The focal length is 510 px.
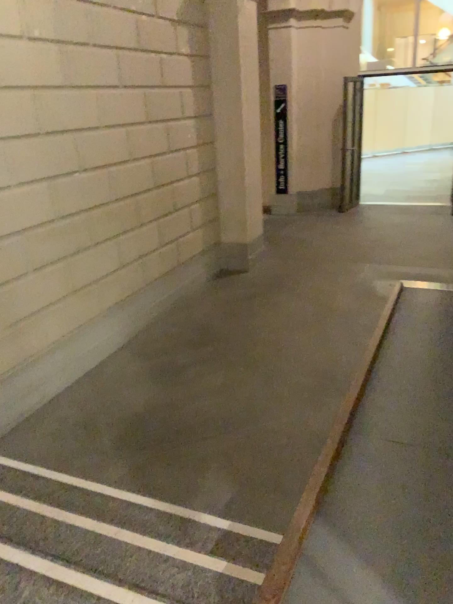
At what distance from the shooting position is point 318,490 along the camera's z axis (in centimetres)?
208

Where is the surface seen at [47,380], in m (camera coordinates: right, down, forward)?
(-1.26, 0.56, 3.54)

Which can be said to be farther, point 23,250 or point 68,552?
point 23,250

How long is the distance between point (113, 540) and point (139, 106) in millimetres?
3433

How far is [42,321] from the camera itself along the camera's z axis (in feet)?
11.4

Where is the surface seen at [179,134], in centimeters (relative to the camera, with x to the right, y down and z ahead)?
(-47, -163, 497)

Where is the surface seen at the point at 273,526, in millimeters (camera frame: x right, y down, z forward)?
(217, 1061, 2371)

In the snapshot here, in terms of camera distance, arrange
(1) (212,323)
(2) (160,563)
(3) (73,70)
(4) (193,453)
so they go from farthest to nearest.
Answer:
(1) (212,323), (3) (73,70), (4) (193,453), (2) (160,563)

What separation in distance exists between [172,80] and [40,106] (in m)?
1.87

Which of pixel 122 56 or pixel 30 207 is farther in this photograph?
pixel 122 56

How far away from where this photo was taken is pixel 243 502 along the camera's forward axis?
99.8 inches

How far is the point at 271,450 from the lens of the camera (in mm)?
2932

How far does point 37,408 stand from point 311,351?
6.84ft

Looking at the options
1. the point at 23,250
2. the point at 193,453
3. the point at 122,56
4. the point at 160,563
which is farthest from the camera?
the point at 122,56

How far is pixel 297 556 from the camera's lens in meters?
1.77

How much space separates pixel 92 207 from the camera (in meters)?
3.81

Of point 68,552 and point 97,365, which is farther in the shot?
point 97,365

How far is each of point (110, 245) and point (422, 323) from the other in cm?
260

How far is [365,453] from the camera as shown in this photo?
2385mm

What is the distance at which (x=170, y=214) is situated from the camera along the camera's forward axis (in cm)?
497

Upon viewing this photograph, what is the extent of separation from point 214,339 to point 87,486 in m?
1.97

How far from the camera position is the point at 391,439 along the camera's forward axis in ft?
8.17

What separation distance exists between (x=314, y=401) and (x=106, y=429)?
1372mm
